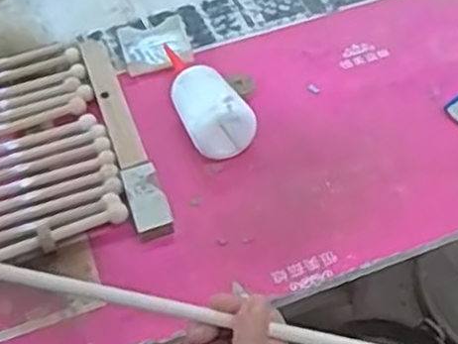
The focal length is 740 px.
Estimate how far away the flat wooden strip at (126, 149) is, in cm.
75.4
